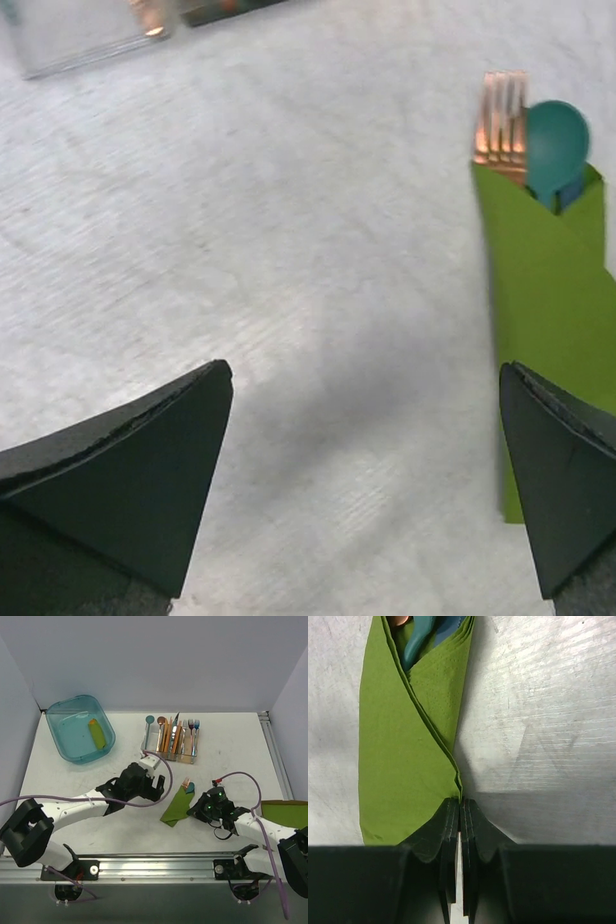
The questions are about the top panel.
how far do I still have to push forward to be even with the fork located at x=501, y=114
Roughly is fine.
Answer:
17 centimetres
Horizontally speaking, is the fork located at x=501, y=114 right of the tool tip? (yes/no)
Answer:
Yes
